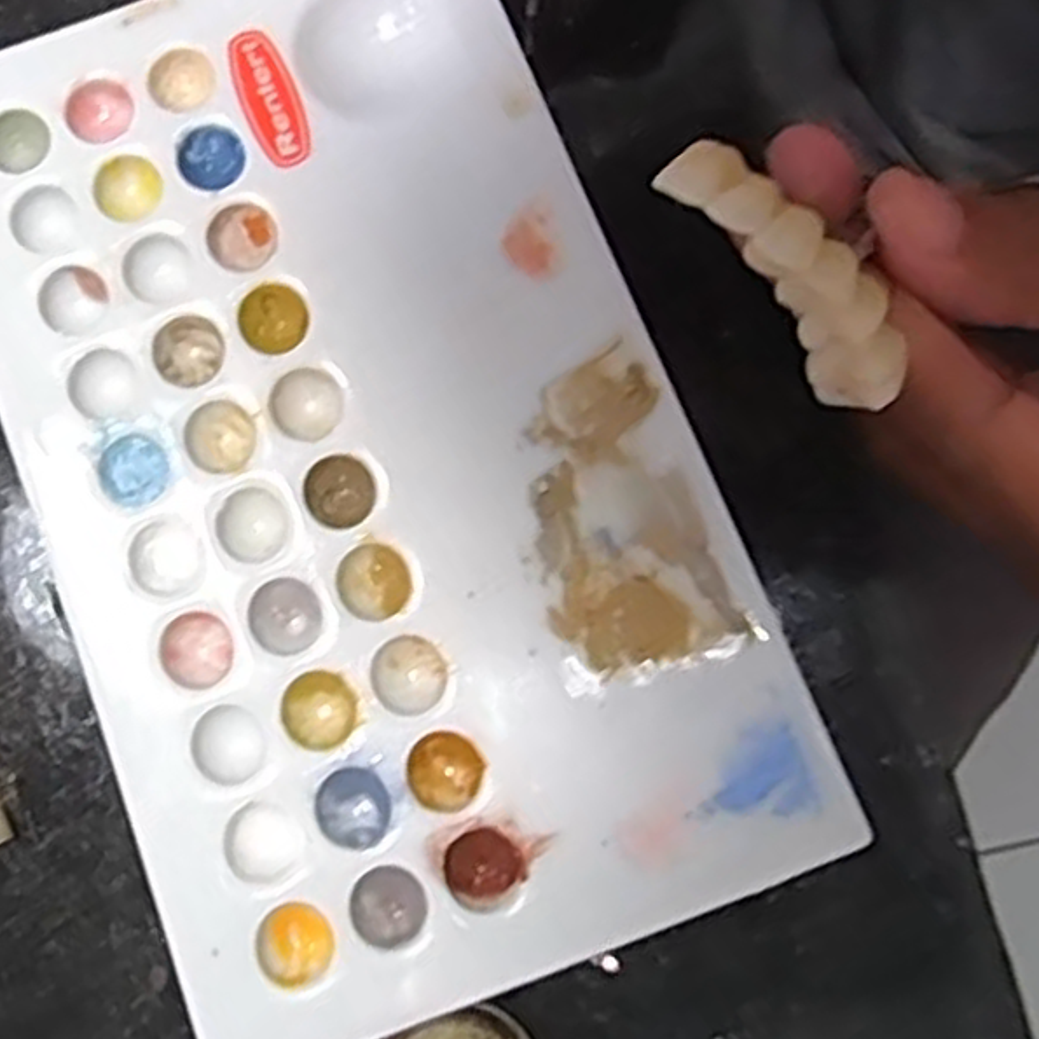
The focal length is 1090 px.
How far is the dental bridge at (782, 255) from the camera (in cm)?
13.6
